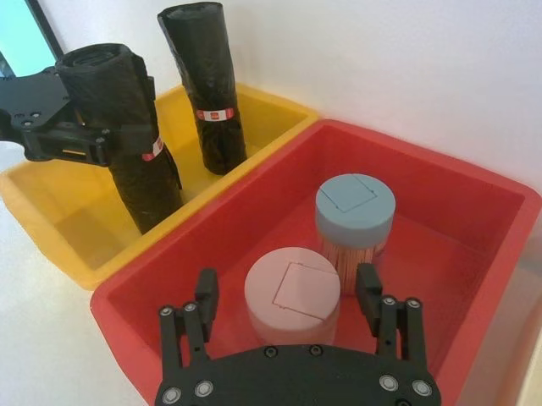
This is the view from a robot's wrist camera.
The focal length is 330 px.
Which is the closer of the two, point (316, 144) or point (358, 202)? Point (358, 202)
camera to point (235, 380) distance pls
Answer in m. 0.101m
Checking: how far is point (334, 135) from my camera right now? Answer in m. 0.291m
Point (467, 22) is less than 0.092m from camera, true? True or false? False
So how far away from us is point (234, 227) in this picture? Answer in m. 0.252m
